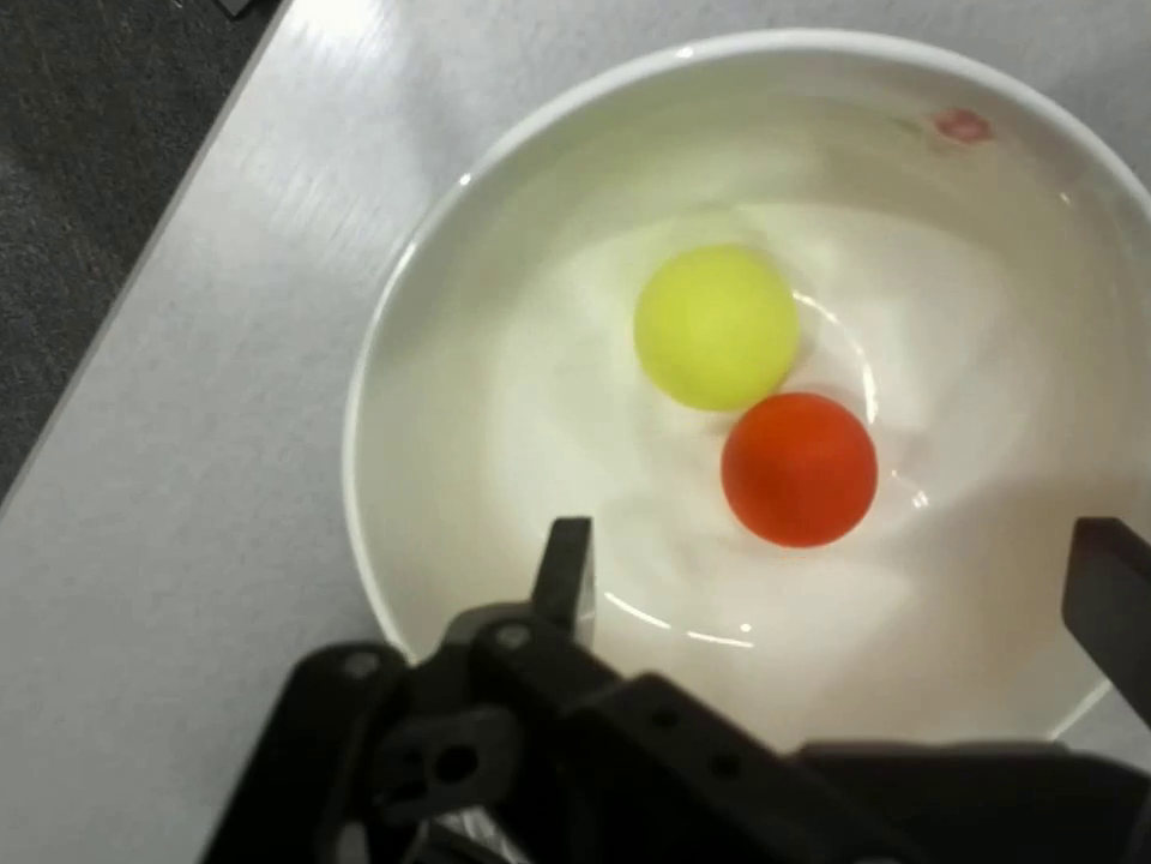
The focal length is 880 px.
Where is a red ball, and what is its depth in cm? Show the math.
Location: (800, 469)
Edges: (721, 469), (878, 469)
Size in the image = 878 - 721 = 157 px
Real size ≈ 3.8 cm
Distance from the camera = focal length × real size / size in the image = 880 × 3.8 / 157 = 21.3 cm
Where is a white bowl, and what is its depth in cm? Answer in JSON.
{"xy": [1025, 349], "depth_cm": 20.9}
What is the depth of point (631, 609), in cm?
24.6
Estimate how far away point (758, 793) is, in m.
0.08
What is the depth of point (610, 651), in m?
0.24
